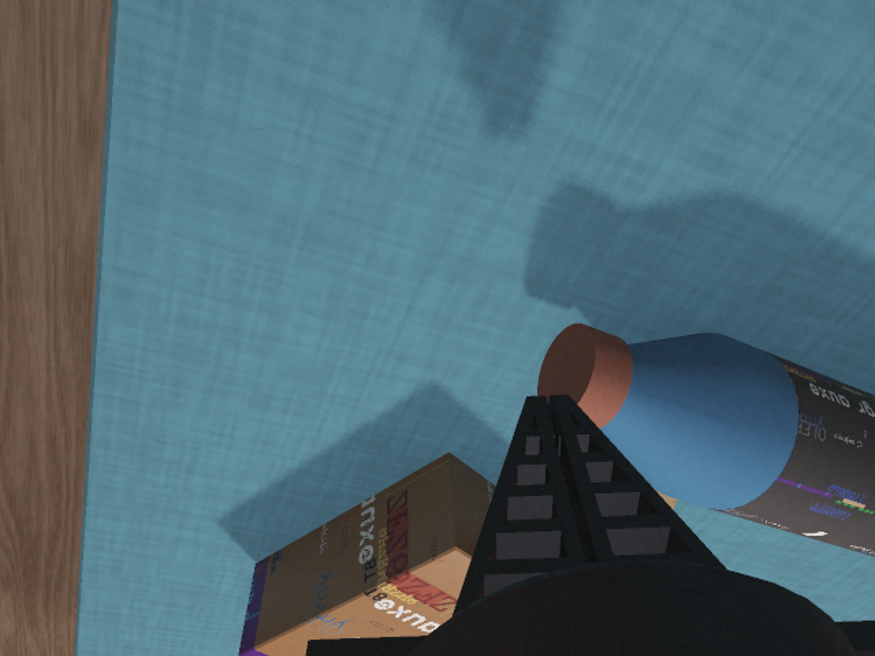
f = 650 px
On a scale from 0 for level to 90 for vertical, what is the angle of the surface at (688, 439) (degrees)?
Around 29°
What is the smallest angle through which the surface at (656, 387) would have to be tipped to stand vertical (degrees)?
Around 34°
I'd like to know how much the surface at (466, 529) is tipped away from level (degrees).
Around 90°
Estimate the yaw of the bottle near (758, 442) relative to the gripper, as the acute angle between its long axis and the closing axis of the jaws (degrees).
Around 29°
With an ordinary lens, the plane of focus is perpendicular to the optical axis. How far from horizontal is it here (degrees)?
Around 40°
